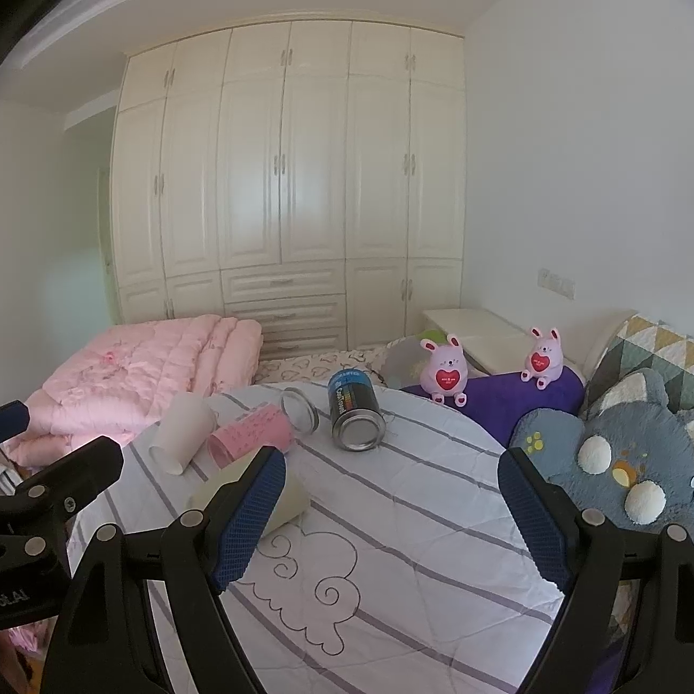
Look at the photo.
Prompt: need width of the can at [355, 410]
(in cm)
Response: Around 6.2 centimeters

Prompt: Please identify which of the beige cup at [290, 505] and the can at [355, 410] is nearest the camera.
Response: The beige cup

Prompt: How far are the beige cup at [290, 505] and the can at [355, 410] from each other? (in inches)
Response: Around 5.5 inches

